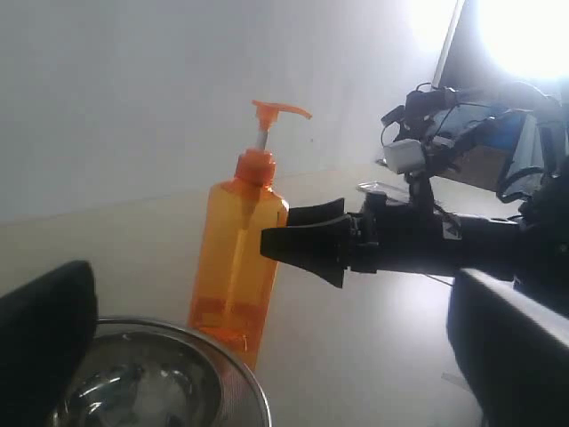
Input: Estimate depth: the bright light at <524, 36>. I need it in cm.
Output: 197.4 centimetres
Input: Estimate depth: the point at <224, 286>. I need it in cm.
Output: 39.2 centimetres
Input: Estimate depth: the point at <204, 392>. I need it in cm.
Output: 34.5 centimetres
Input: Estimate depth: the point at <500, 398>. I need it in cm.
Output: 9.8 centimetres
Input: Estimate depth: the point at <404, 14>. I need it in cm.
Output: 158.3 centimetres
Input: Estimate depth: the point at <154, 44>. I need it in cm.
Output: 79.1 centimetres
